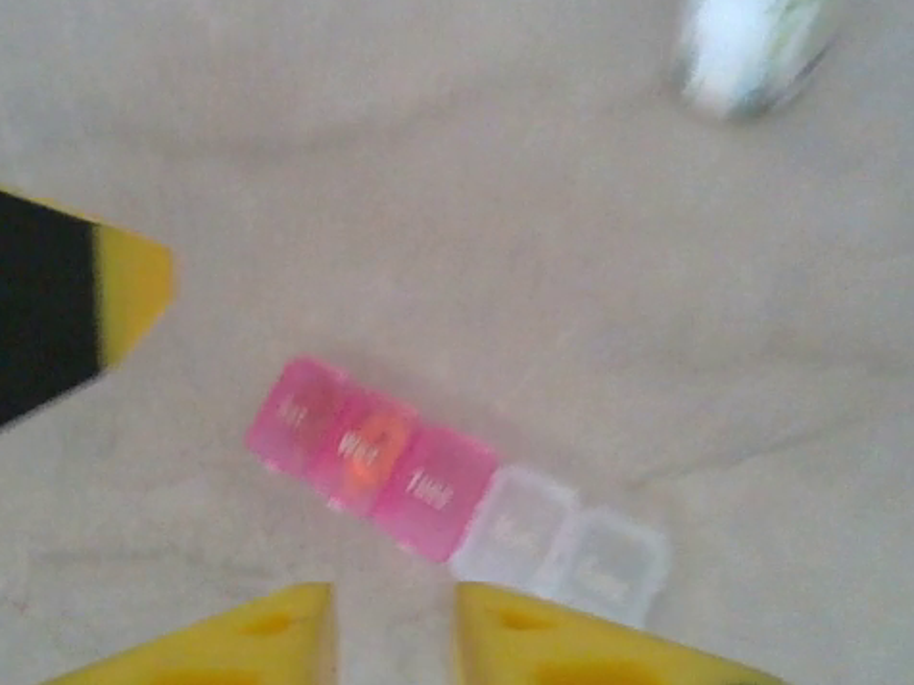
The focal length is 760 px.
Does the TCP fall short of the orange pill seen at (x=384, y=440) after 0.07 m along its heading?
yes
